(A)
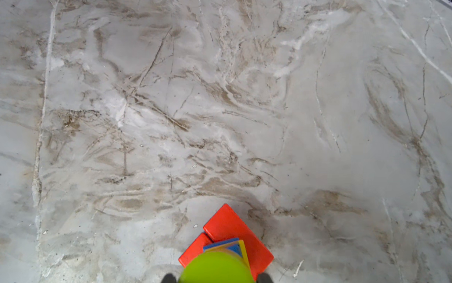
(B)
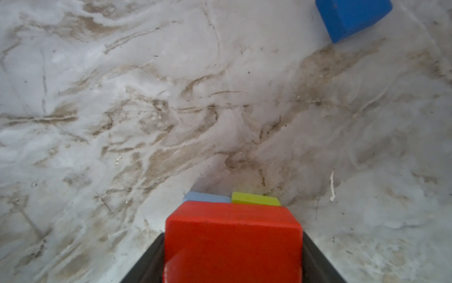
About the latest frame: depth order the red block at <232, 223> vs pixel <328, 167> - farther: Pixel <328, 167>
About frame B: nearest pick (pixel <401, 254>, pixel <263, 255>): Pixel <263, 255>
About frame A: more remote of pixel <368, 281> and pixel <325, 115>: Pixel <325, 115>
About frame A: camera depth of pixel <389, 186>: 28.1 centimetres
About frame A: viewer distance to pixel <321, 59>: 32.7 centimetres
